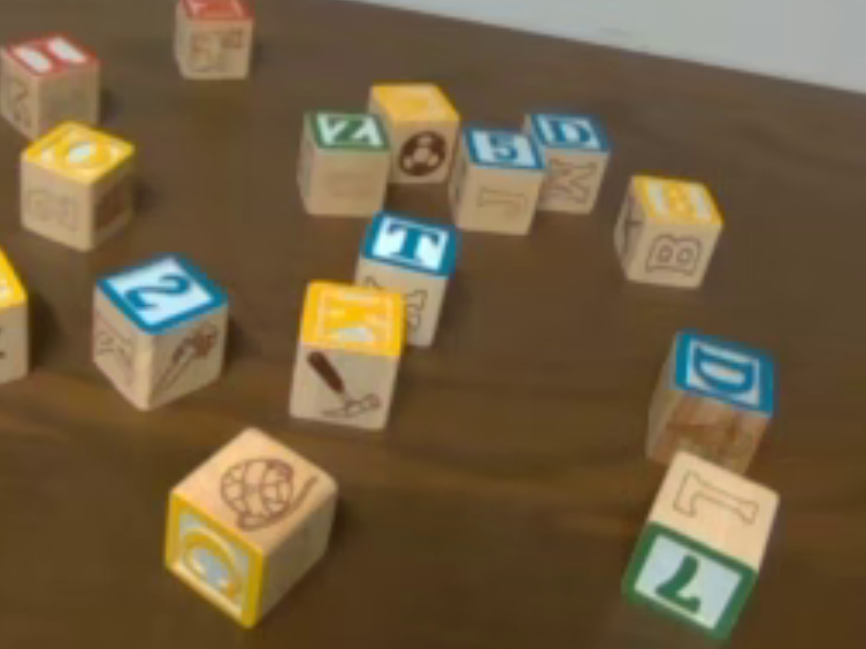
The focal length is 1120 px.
Width of the block near (257,495) please. Answer in inches. 1.5 inches
